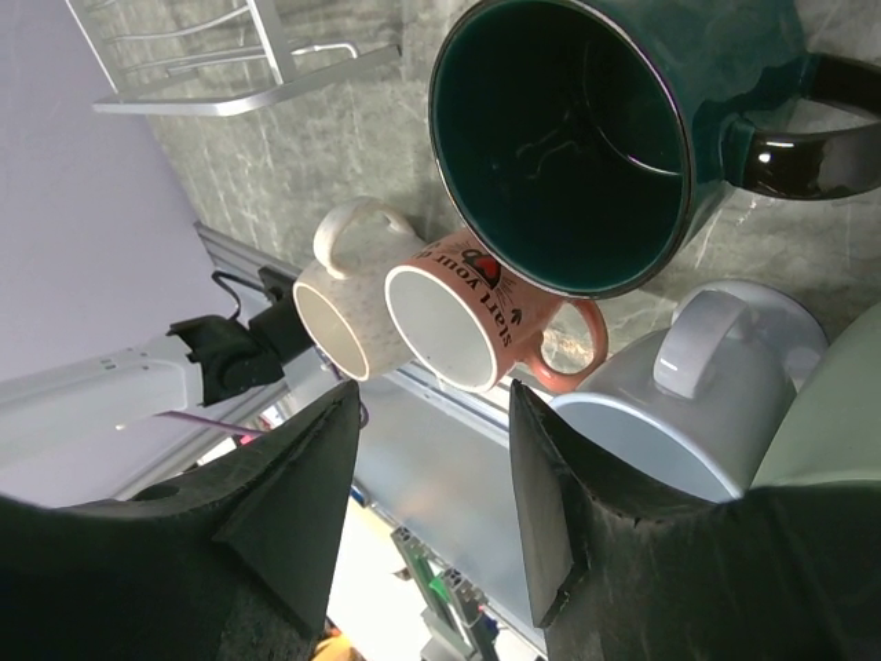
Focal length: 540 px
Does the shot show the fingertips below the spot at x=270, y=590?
No

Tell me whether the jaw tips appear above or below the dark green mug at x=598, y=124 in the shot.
Below

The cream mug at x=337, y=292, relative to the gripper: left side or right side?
Left

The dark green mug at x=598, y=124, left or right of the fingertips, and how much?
Right: 0.06 m

